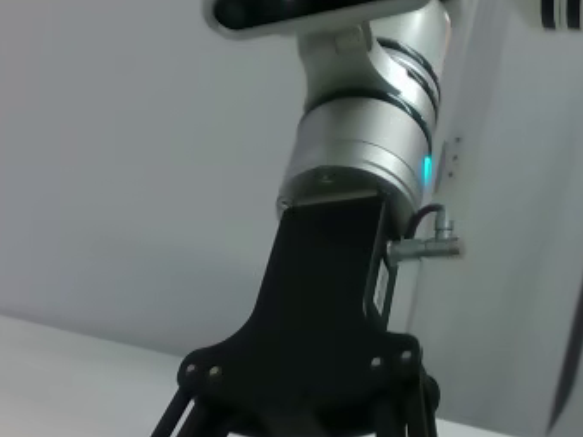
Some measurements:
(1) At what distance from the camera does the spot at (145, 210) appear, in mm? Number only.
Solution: 865
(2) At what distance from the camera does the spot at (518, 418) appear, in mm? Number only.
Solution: 927
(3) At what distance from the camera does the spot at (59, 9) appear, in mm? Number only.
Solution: 842
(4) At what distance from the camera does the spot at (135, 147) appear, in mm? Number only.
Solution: 856
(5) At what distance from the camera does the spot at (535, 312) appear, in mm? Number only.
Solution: 908
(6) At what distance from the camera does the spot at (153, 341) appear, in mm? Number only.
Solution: 884
